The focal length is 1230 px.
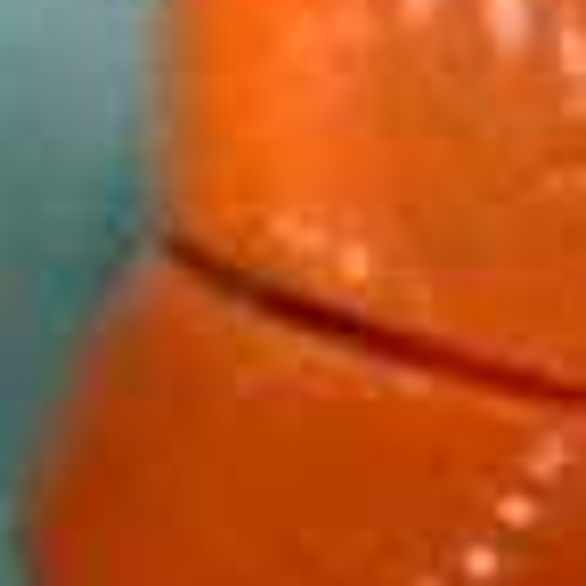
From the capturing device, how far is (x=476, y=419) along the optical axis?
0.182ft

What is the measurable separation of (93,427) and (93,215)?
27 mm

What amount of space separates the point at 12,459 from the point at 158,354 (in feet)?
0.11

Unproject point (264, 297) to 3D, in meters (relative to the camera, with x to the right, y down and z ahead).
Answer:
(-0.001, 0.000, 0.060)

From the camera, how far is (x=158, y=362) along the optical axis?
2.49 inches

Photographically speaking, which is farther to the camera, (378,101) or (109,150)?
(109,150)

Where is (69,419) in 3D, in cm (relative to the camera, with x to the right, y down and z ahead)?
(-1.2, 0.7, 6.9)

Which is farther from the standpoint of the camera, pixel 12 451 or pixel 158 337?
pixel 12 451

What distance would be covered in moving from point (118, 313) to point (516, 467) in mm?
24

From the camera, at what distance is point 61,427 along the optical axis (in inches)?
2.75

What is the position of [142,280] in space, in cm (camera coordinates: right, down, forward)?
(-0.8, -0.1, 6.7)

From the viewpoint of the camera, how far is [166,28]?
6.5 cm

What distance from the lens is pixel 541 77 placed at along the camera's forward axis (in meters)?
0.06

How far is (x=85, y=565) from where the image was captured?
66mm

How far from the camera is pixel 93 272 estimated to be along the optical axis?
0.299 ft

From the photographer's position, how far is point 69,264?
91mm

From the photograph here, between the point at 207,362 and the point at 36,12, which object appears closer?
the point at 207,362

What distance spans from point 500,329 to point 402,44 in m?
0.01

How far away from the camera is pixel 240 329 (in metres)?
0.06
